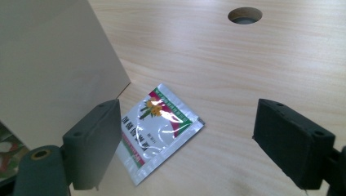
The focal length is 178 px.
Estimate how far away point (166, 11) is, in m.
0.32
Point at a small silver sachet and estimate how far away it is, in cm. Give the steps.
Location: (157, 130)
Edge pixels: (121, 158), (184, 103)
Apparent span = sqrt((184 - 121)^2 + (158 - 103)^2) = 84 px
Physical span ≈ 8.2 cm
Depth = focal length * physical span / apparent span = 178 * 8.2 / 84 = 17.4 cm
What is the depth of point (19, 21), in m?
0.12
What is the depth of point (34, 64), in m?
0.13
